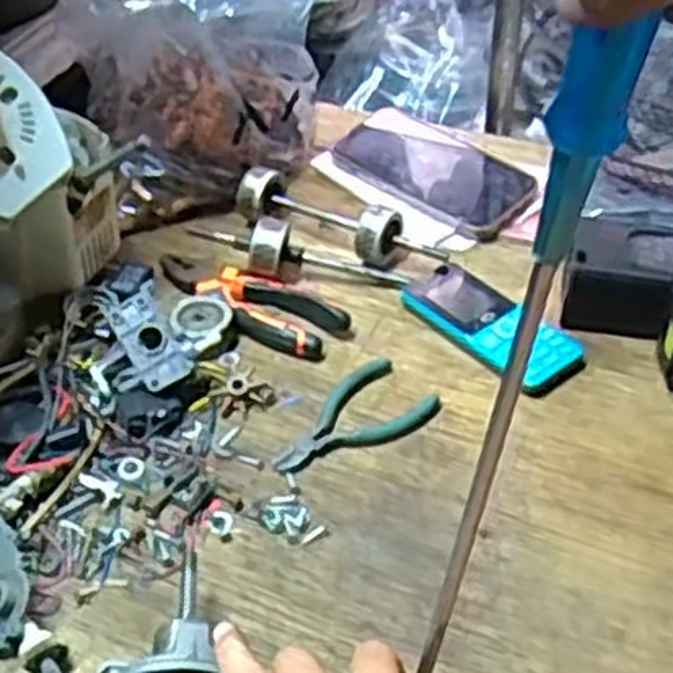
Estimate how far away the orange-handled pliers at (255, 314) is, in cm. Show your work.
Edges: (161, 257), (350, 335)
True size across the view ~ 14.7 cm
Apparent size = sqrt((350 - 161)**2 + (335 - 257)**2) = 204 px
Focal length ~ 1040 px
Depth = focal length * true size / apparent size = 1040 * 14.7 / 204 = 74.9 cm
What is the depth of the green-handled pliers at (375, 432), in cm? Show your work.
Edges: (278, 473), (436, 394)
True size across the view ~ 11.2 cm
Apparent size = sqrt((436 - 278)**2 + (473 - 394)**2) = 177 px
Depth = focal length * true size / apparent size = 1040 * 11.2 / 177 = 65.8 cm
